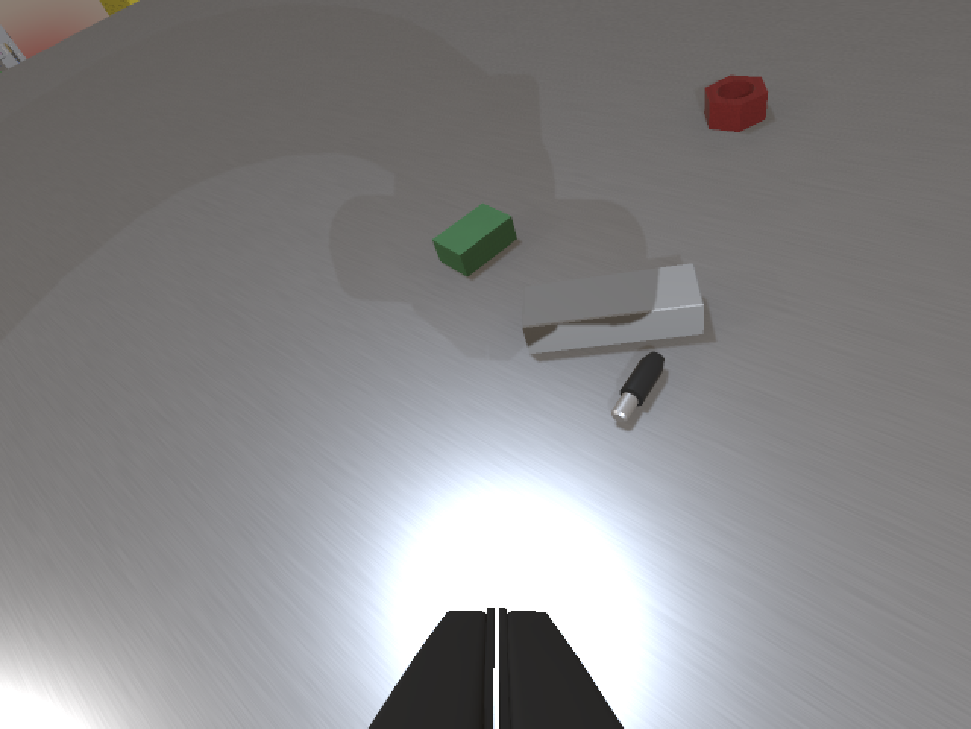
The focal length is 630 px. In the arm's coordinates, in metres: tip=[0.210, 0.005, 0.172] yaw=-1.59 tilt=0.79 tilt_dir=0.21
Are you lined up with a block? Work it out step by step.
Block: pixel (613, 309)
Spot straight below the gripper: below the picture
Offset right in the picture: about 0.036 m
Offset up in the picture: about 0.201 m
Picture right, in the arm's axes = (cos(yaw), sin(yaw)) = (cos(-1.59), sin(-1.59)) = (-0.019, -1.000)
Picture up, in the arm's axes = (-sin(yaw), cos(yaw)) = (1.000, -0.019)
Move = offset right * picture right + offset up * picture up = 0.036 * (-0.019, -1.000) + 0.201 * (1.000, -0.019) = (0.200, -0.040) m
New position = tip + move = (0.210, 0.005) + (0.200, -0.040) = (0.410, -0.035) m
Length of the move = sqrt(0.200^2 + (-0.040)^2) = 0.204 m
Lined up (within 0.02 m)? 0.204 >= 0.02, so no
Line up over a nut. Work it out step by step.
Nut: pixel (735, 110)
Spot straight below the gripper: below the picture
Offset right in the picture: about 0.141 m
Offset up in the picture: about 0.381 m
Picture right, in the arm's axes = (cos(yaw), sin(yaw)) = (cos(-1.59), sin(-1.59)) = (-0.019, -1.000)
Picture up, in the arm's axes = (-sin(yaw), cos(yaw)) = (1.000, -0.019)
Move = offset right * picture right + offset up * picture up = 0.141 * (-0.019, -1.000) + 0.381 * (1.000, -0.019) = (0.378, -0.148) m
New position = tip + move = (0.210, 0.005) + (0.378, -0.148) = (0.588, -0.143) m
Length of the move = sqrt(0.378^2 + (-0.148)^2) = 0.406 m
Lined up to begin with (within 0.02 m)? 0.406 >= 0.02, so no
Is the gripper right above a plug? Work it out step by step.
Plug: pixel (637, 386)
Spot straight below the gripper: below the picture
Offset right in the picture: about 0.041 m
Offset up in the picture: about 0.155 m
Picture right, in the arm's axes = (cos(yaw), sin(yaw)) = (cos(-1.59), sin(-1.59)) = (-0.019, -1.000)
Picture up, in the arm's axes = (-sin(yaw), cos(yaw)) = (1.000, -0.019)
Move = offset right * picture right + offset up * picture up = 0.041 * (-0.019, -1.000) + 0.155 * (1.000, -0.019) = (0.154, -0.044) m
New position = tip + move = (0.210, 0.005) + (0.154, -0.044) = (0.364, -0.039) m
Length of the move = sqrt(0.154^2 + (-0.044)^2) = 0.160 m
Lined up (within 0.02 m)? 0.160 >= 0.02, so no
